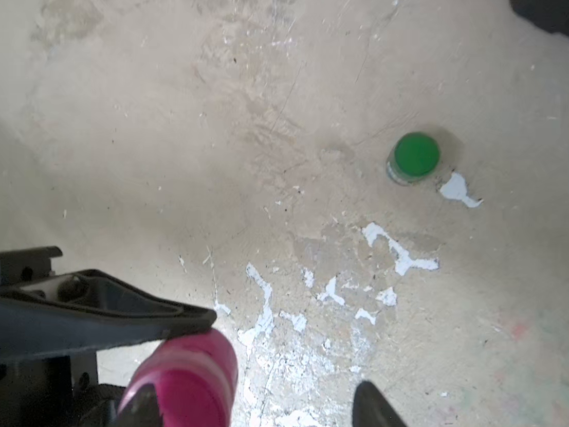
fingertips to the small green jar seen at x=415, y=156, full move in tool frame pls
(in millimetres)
118 mm to the right, 4 mm up, 182 mm forward

